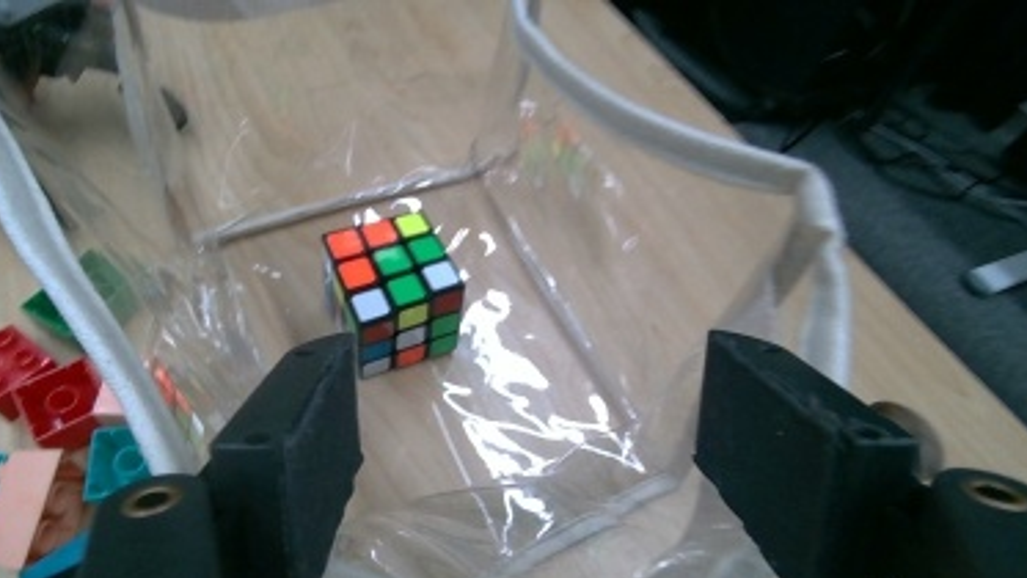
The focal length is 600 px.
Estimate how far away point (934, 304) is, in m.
1.357
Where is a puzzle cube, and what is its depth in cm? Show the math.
Location: (395, 282)
Opposite edges: (379, 221), (419, 362)
Size in pixels = sqrt((419 - 379)^2 + (362 - 221)^2) = 147 px
True size: about 7.6 cm
Depth = focal length * true size / size in pixels = 600 * 7.6 / 147 = 31.0 cm
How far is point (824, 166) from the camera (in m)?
1.578
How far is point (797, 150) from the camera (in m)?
1.601
